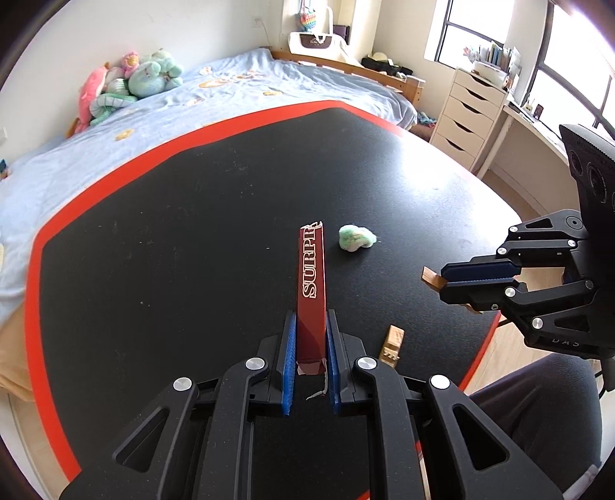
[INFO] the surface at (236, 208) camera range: 23.9 centimeters
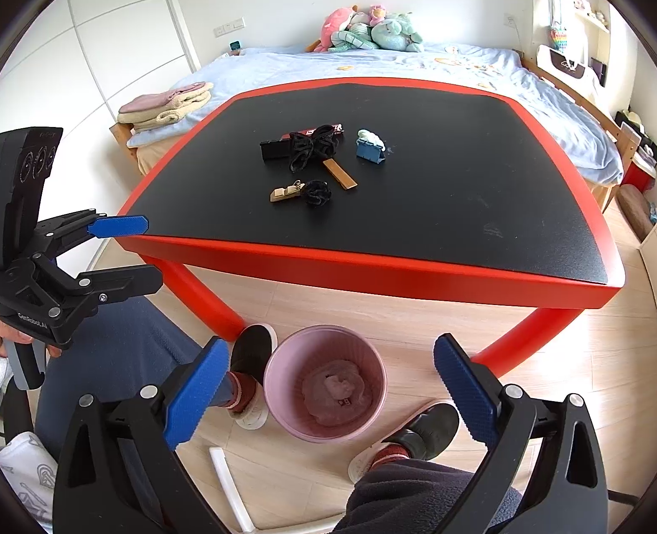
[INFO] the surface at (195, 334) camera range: 70.4 centimeters
